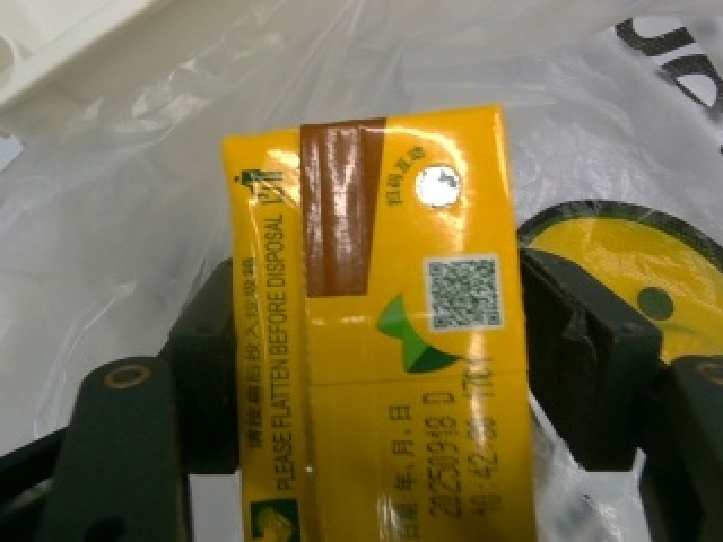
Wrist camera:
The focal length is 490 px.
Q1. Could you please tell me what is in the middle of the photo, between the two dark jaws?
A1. It is a yellow drink carton with printed text and a QR code.

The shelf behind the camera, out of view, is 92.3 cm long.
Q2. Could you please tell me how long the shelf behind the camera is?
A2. The shelf behind the camera is 92.3 cm long.

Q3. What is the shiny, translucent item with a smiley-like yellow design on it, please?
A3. A plastic bag

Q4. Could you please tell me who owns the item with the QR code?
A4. Sorry, the photo can't show that.

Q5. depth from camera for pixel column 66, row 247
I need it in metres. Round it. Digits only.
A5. 0.11

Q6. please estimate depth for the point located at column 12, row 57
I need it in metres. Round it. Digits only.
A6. 0.11

